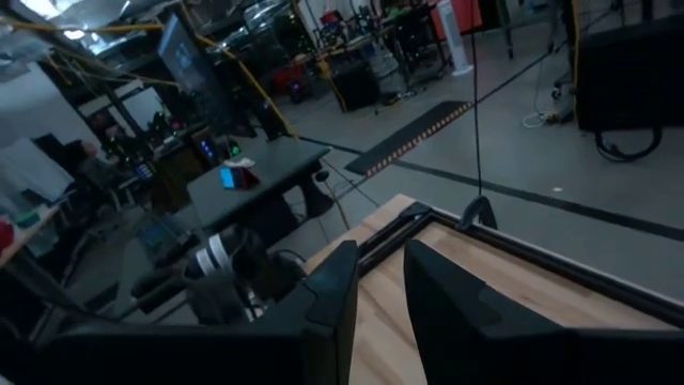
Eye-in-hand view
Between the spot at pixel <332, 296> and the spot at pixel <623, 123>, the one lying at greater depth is the spot at pixel <623, 123>.
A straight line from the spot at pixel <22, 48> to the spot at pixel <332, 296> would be 5.99 m long.
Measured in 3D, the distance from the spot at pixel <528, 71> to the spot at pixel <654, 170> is 2.09 m.
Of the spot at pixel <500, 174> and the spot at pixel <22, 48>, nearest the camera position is the spot at pixel <500, 174>.
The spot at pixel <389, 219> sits 0.87 m from the camera.
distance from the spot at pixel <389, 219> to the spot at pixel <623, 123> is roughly 1.92 m
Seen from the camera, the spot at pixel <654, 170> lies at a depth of 1.71 m.
